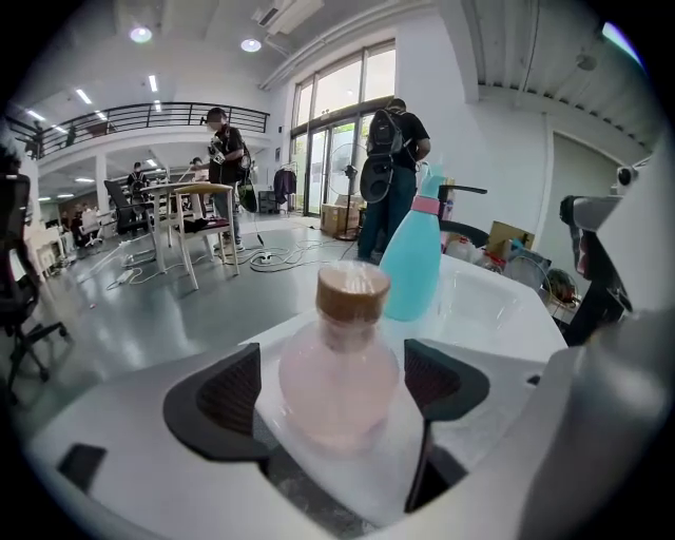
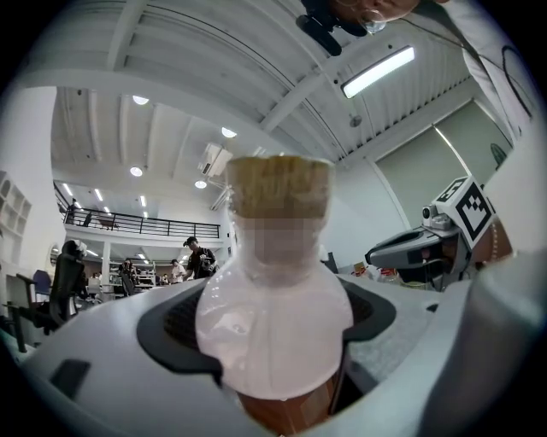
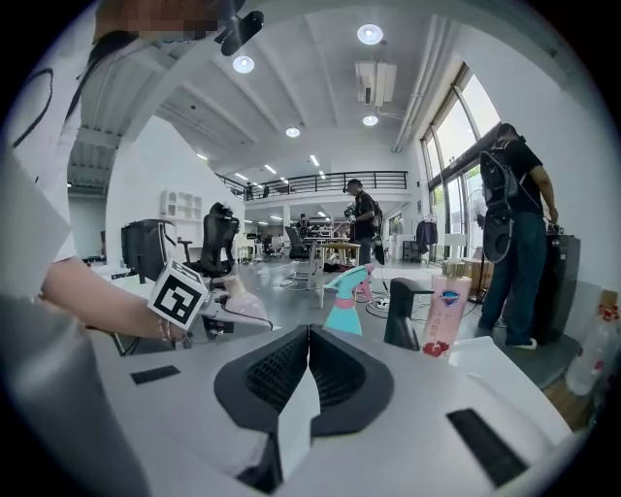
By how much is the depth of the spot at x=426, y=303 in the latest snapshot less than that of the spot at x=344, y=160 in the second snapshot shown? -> 1.12 meters.
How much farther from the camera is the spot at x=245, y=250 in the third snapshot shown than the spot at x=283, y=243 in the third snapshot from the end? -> 2.78 meters.
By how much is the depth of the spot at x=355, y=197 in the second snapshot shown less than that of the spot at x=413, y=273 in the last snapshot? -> 0.55 meters.
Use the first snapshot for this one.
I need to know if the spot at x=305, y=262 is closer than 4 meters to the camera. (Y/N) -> Y.
